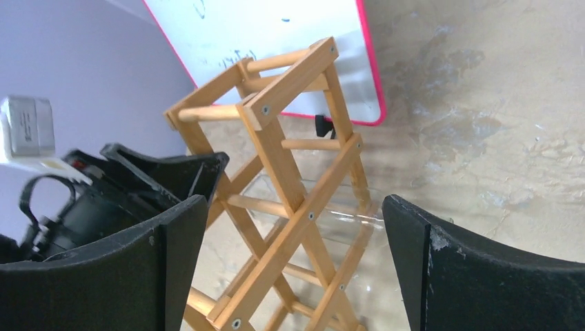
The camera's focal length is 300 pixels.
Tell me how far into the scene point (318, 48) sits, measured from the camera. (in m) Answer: Estimated at 0.254 metres.
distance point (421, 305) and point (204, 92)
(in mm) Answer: My estimate is 270 millimetres.
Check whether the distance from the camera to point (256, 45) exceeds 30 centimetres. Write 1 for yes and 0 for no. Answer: 1
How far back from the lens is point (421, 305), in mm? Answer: Approximately 106 millimetres.
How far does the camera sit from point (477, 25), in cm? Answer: I'd say 34.0 centimetres.
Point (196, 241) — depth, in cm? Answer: It's about 13.4 centimetres away.
